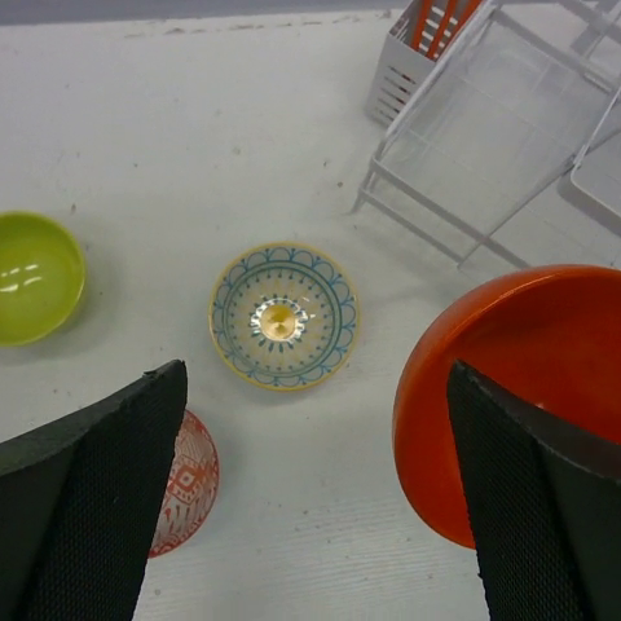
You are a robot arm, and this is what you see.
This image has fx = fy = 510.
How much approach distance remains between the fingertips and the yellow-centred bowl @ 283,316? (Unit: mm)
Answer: 219 millimeters
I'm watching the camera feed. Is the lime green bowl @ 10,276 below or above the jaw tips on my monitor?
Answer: above
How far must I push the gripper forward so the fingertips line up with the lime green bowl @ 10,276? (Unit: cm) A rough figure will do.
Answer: 23 centimeters
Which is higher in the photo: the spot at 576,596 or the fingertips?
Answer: the fingertips
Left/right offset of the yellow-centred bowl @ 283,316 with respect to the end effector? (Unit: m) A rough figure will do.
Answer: left: 0.04 meters
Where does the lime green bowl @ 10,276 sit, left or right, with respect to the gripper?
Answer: left
